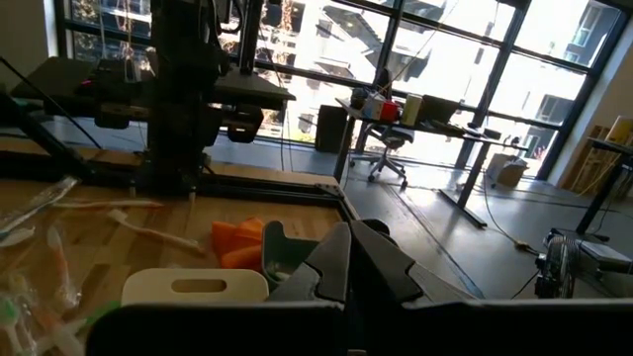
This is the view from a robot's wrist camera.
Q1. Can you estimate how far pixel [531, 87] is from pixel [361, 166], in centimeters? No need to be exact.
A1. 258

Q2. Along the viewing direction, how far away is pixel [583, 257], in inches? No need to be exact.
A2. 98

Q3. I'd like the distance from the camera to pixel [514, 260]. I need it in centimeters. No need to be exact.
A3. 245

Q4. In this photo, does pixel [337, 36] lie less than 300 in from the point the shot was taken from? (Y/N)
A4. Y

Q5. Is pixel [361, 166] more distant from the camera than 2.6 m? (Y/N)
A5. Y

